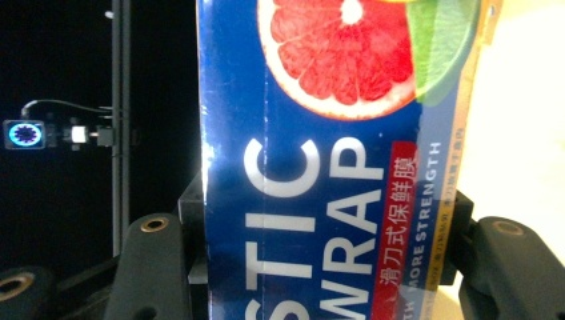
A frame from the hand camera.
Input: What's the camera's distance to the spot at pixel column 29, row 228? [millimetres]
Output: 740mm
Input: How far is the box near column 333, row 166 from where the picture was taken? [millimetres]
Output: 67mm
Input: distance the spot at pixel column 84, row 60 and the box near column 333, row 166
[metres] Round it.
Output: 0.87m
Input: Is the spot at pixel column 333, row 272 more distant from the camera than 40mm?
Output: yep
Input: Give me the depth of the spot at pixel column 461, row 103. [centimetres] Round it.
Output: 6cm
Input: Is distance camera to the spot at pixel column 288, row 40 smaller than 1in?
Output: nope
